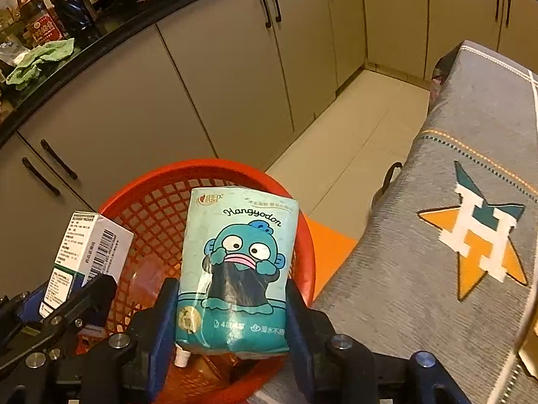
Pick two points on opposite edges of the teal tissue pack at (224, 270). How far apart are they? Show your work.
Physical size ≈ 4.3 cm
Edges: (181, 267), (287, 276)
Apparent size = √((287 - 181)² + (276 - 267)²) = 106 px
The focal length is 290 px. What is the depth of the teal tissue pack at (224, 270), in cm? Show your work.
Distance = focal length · physical size / apparent size = 290 · 4.3 / 106 = 11.8 cm
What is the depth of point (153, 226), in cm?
28.7
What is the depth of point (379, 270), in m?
0.153
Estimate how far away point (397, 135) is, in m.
1.089
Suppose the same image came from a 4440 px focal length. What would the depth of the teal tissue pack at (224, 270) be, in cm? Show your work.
Distance = focal length · physical size / apparent size = 4440 · 4.3 / 106 = 180.1 cm
